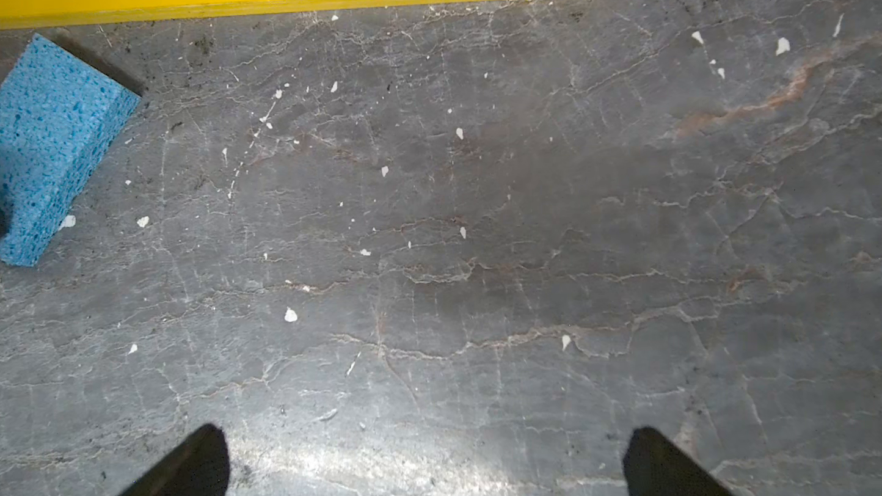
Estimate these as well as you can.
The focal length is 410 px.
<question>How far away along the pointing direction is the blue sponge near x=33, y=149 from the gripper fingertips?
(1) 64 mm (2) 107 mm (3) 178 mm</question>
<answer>3</answer>
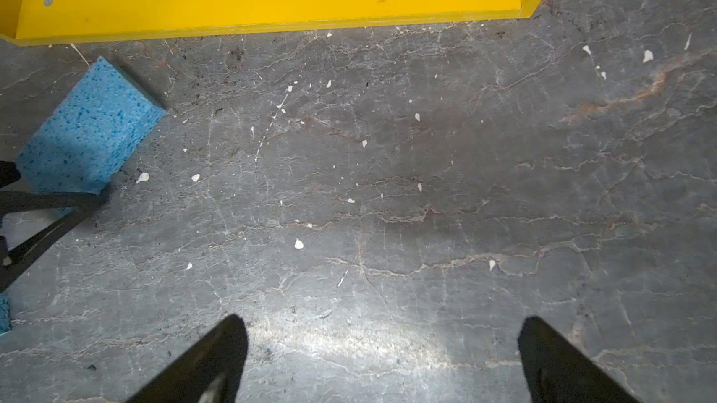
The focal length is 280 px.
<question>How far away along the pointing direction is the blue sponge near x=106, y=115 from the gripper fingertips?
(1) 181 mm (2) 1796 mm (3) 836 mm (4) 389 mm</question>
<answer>1</answer>
